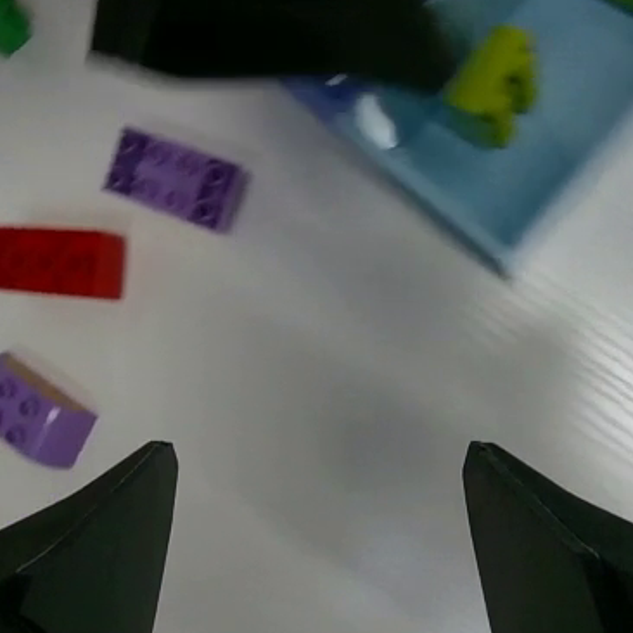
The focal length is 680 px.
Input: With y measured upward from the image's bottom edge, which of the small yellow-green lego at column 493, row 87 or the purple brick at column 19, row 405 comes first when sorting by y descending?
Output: the small yellow-green lego
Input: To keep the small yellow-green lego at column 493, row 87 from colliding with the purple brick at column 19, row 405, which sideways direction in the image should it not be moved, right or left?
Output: left
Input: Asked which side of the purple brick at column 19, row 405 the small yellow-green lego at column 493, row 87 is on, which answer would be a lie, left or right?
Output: left
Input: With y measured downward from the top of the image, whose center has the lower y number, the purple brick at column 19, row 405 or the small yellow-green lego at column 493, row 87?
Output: the small yellow-green lego
